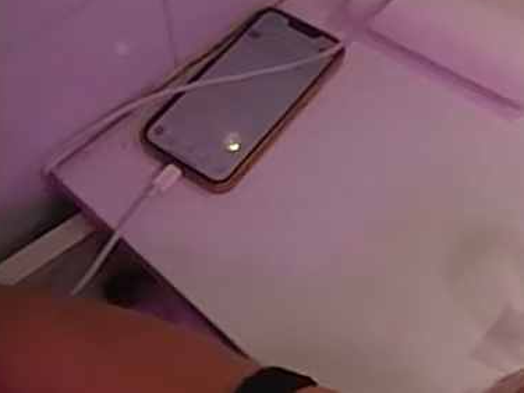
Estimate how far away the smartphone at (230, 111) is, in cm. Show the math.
Edge pixels: (318, 28), (184, 175)
Physical span across the line of sight ~ 13.3 cm
Span in the image = sqrt((318 - 184)**2 + (175 - 28)**2) = 199 px
Focal length ~ 780 px
Distance from the camera = focal length * physical span / span in the image = 780 * 13.3 / 199 = 52.1 cm
